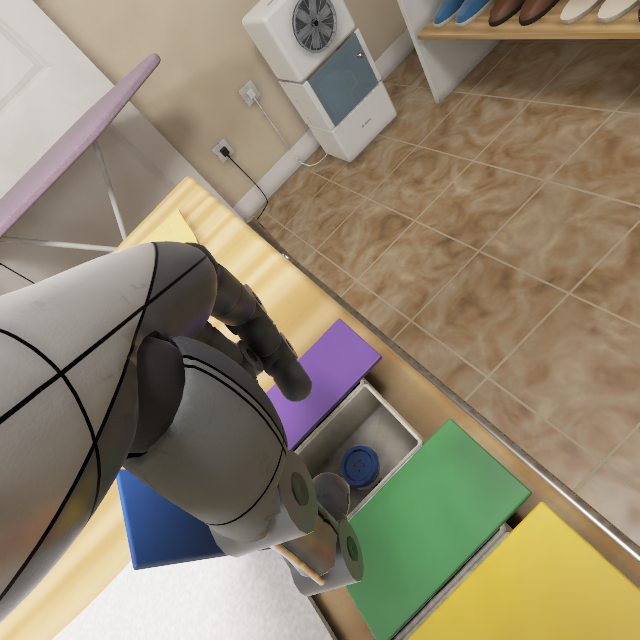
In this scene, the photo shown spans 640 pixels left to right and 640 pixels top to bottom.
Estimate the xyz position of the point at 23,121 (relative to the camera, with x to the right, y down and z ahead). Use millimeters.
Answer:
(-1151, -771, 1628)

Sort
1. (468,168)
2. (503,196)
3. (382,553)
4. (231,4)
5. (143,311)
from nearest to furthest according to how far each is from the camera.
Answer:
(143,311)
(382,553)
(503,196)
(468,168)
(231,4)

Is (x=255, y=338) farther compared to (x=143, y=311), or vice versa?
(x=255, y=338)

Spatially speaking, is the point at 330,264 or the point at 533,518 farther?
the point at 330,264

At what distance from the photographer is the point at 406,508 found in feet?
0.620

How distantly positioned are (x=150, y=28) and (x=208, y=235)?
1.745 m

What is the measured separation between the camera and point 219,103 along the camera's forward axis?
6.543ft

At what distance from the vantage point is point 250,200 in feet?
7.525

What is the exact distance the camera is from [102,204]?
1.906 m

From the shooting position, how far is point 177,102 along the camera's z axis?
190.6cm

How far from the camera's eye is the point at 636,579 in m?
0.162

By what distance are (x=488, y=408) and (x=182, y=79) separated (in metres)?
1.848

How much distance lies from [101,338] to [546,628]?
171 mm

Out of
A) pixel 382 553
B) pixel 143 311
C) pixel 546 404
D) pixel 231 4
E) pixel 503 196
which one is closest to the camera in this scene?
pixel 143 311

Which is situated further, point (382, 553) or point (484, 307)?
point (484, 307)

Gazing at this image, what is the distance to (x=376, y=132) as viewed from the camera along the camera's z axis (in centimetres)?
205.8

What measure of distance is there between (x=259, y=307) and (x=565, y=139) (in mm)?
1657

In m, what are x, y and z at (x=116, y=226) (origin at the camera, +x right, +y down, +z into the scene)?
(-0.961, -0.442, 1.980)

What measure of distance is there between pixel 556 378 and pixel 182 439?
3.858 feet

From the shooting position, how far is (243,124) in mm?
2095

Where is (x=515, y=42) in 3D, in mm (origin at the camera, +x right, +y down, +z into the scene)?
(876, -1243, 1879)

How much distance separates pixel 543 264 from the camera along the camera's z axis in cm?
124.9

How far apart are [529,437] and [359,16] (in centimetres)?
214.8
